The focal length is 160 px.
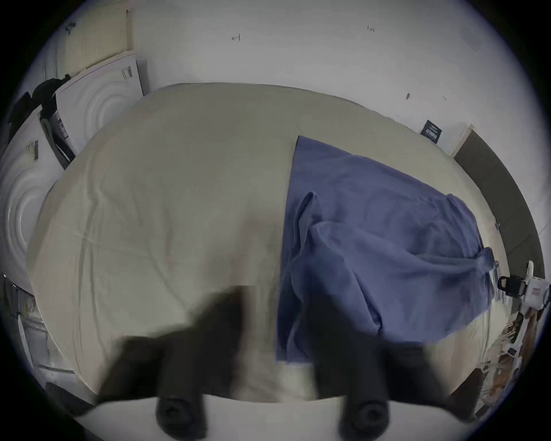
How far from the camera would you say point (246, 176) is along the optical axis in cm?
22.6

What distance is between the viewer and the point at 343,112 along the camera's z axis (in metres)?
0.479

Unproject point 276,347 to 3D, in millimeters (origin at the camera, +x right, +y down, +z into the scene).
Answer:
(1, 118, 123)

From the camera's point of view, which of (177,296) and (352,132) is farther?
(352,132)

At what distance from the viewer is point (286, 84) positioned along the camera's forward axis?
0.662m

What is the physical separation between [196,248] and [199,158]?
159 mm

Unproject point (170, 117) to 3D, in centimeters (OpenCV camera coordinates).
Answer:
(-29.7, -29.2, 33.3)

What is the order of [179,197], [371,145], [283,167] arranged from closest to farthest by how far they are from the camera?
[179,197], [283,167], [371,145]

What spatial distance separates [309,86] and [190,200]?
0.875 meters

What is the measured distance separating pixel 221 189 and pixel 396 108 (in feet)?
3.561

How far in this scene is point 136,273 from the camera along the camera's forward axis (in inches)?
5.44

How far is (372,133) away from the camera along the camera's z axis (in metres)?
0.408

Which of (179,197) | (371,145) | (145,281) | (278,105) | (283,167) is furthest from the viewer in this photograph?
(278,105)

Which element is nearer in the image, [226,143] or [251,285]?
[251,285]

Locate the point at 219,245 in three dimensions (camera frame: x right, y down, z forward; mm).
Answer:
(-61, 26, 170)

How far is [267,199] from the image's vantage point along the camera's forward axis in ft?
0.684

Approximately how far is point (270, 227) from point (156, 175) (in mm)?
207

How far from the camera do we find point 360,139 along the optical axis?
1.165 ft

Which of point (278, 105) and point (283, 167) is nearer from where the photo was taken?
point (283, 167)

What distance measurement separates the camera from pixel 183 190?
0.661ft

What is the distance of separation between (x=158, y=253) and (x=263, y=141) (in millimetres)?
248

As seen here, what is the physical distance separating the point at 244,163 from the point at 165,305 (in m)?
0.219

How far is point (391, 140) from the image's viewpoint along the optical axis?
41.9 centimetres
